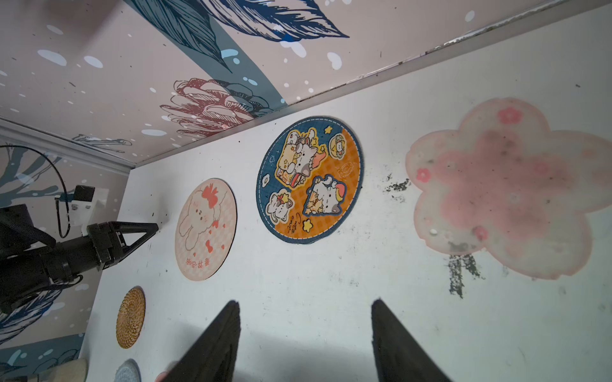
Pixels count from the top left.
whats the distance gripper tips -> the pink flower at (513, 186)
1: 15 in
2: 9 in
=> 2
